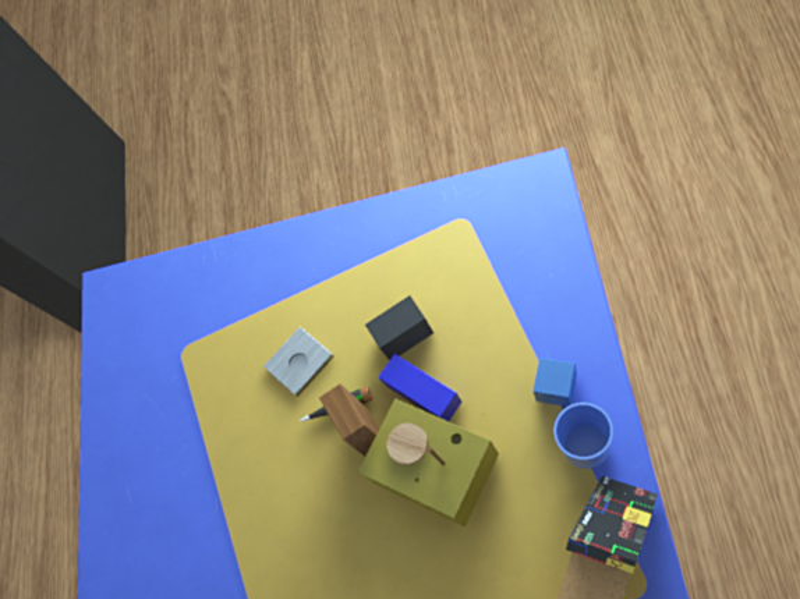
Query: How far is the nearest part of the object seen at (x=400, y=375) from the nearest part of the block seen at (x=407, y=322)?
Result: Roughly 1.1 cm
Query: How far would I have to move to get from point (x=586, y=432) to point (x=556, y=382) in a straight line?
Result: Roughly 6.6 cm
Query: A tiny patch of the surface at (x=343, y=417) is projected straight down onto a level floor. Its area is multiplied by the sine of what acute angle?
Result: Roughly 90°
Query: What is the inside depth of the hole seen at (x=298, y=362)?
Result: Roughly 0.5 cm
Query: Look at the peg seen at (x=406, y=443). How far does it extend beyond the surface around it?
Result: Roughly 0.8 cm
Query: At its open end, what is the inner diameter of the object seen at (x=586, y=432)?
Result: Roughly 5.4 cm
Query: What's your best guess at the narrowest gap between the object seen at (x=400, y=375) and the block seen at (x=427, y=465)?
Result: Roughly 0.5 cm
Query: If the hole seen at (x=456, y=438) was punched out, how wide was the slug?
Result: Roughly 1.2 cm
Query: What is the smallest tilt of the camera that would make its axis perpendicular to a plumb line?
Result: Roughly 62°
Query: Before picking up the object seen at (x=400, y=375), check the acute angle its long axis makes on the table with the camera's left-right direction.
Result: Roughly 37°
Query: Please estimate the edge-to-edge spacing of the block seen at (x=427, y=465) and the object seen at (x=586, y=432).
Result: Roughly 6.6 cm
